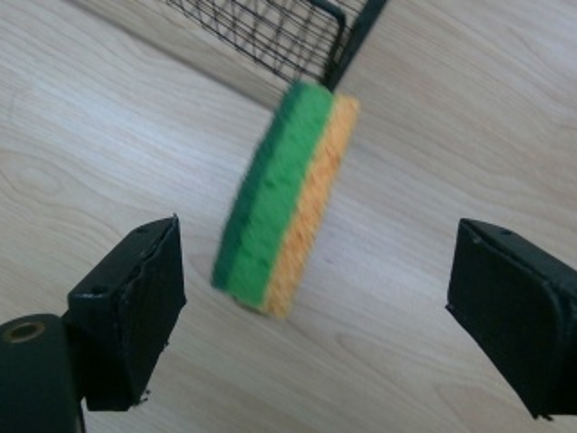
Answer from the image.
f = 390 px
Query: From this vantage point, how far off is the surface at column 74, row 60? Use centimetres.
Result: Looking through the camera, the surface at column 74, row 60 is about 22.7 cm away.
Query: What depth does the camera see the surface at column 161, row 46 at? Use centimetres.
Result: In camera coordinates, the surface at column 161, row 46 has a depth of 23.3 cm.
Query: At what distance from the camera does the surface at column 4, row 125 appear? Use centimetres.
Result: The surface at column 4, row 125 is at a depth of 21.7 cm.
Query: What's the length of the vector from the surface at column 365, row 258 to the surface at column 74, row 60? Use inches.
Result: The direct distance between the surface at column 365, row 258 and the surface at column 74, row 60 works out to 8.0 in.
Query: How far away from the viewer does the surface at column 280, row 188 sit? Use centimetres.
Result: From where the picture was taken, the surface at column 280, row 188 is about 12.1 cm away.
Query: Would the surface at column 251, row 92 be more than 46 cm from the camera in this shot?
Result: no
